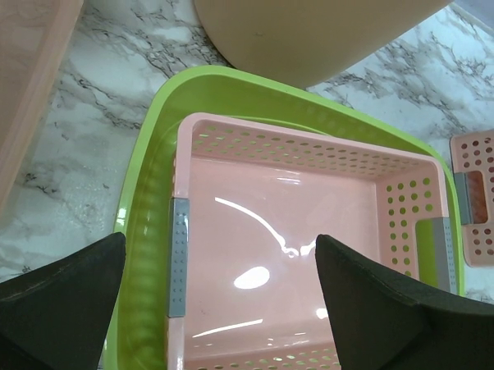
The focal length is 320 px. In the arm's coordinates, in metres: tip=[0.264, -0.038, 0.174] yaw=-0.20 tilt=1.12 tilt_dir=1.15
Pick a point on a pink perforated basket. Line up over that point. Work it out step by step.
Pink perforated basket: pixel (267, 188)
Spot straight below the gripper: (176, 249)
Error right in the image ≈ 0.119 m
Error up in the image ≈ 0.072 m
Image right, in the arm's axes = (cos(yaw), sin(yaw)) = (cos(-0.20), sin(-0.20)) = (0.980, -0.199)
Image up, in the arm's axes = (-sin(yaw), cos(yaw)) = (0.199, 0.980)
Move = error right * image right + error up * image up = 0.119 * (0.980, -0.199) + 0.072 * (0.199, 0.980) = (0.131, 0.047) m
Target = tip + move = (0.264, -0.038) + (0.131, 0.047) = (0.395, 0.009) m
Distance to move = sqrt(0.131^2 + 0.047^2) = 0.139 m
Lined up before moving (within 0.02 m)? 0.139 >= 0.02, so no
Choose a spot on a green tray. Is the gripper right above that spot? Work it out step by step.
Green tray: pixel (213, 89)
Spot straight below the gripper: (176, 249)
Error right in the image ≈ 0.029 m
Error up in the image ≈ 0.132 m
Image right, in the arm's axes = (cos(yaw), sin(yaw)) = (cos(-0.20), sin(-0.20)) = (0.980, -0.199)
Image up, in the arm's axes = (-sin(yaw), cos(yaw)) = (0.199, 0.980)
Move = error right * image right + error up * image up = 0.029 * (0.980, -0.199) + 0.132 * (0.199, 0.980) = (0.055, 0.124) m
Target = tip + move = (0.264, -0.038) + (0.055, 0.124) = (0.319, 0.086) m
Distance to move = sqrt(0.055^2 + 0.124^2) = 0.136 m
Lined up (within 0.02 m)? 0.136 >= 0.02, so no
